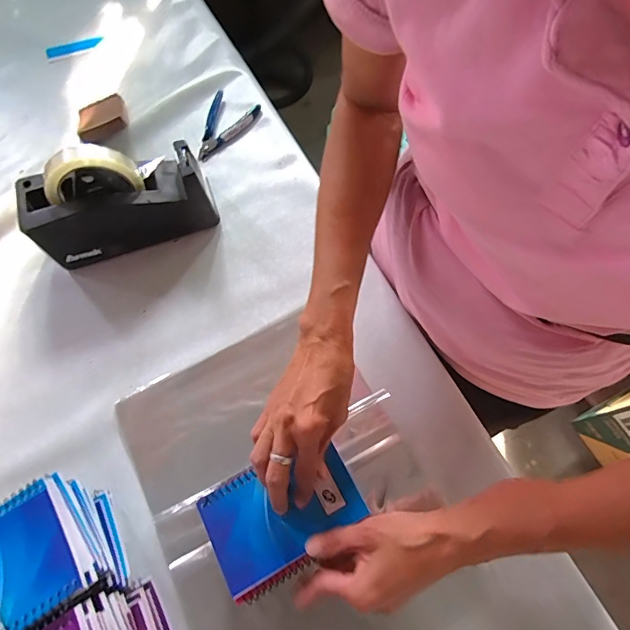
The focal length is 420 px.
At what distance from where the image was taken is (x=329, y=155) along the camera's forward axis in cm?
38.1

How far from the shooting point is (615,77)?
137mm

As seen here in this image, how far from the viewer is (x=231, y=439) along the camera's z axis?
1.443 feet

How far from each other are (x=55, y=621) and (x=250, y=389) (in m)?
0.242

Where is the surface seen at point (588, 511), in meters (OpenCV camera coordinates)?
(0.179, 0.128, 0.273)

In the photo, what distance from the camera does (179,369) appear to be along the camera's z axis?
476 millimetres

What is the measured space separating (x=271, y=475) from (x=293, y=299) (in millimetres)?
229

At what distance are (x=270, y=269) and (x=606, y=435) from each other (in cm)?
99.5

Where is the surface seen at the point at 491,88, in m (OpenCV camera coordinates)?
(0.080, -0.102, 0.189)

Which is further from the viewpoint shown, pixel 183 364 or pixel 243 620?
pixel 183 364

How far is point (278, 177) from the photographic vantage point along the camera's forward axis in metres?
0.575

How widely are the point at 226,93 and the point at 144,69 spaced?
13.7 centimetres

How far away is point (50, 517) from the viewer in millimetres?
327

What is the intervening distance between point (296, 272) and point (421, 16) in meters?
0.340

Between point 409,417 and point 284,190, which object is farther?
point 284,190

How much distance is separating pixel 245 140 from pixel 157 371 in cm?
35.5

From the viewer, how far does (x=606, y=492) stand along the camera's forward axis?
275 mm

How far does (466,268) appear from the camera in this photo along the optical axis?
0.352m

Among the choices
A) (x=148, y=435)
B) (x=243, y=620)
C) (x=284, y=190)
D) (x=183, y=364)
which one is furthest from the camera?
(x=284, y=190)

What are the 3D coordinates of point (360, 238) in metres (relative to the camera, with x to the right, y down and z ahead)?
(0.040, -0.067, 0.367)

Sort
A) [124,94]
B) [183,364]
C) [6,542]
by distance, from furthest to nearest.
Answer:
[124,94], [183,364], [6,542]

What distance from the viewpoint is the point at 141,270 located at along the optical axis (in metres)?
0.530

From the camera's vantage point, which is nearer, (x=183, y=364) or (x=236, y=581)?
(x=236, y=581)
